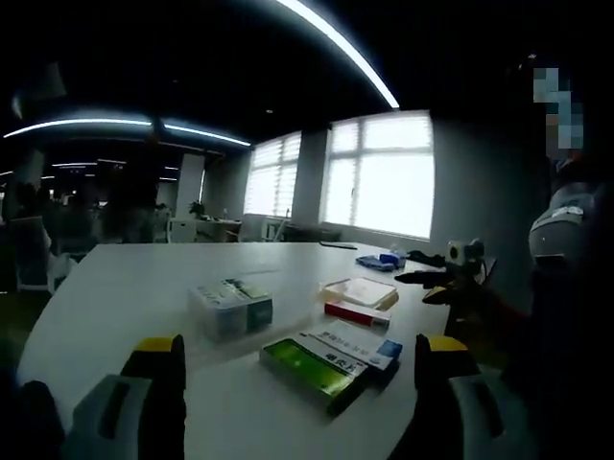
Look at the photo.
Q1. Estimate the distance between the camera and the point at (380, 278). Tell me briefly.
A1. Somewhere near 0.79m.

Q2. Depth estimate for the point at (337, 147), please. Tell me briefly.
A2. The camera is 3.15m from the point at (337, 147).

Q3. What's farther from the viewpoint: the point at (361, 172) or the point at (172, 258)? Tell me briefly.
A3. That's the point at (361, 172).

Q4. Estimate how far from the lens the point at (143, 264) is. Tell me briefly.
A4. Close to 0.53m.

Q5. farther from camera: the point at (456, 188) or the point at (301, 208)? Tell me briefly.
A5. the point at (301, 208)

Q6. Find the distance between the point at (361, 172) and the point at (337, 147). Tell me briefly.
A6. About 0.71m, straight-line.

